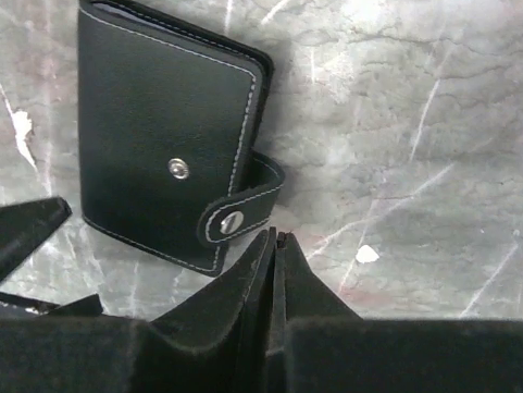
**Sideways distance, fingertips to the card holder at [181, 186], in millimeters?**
left by 39 mm

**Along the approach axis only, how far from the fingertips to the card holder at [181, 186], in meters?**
0.04 m

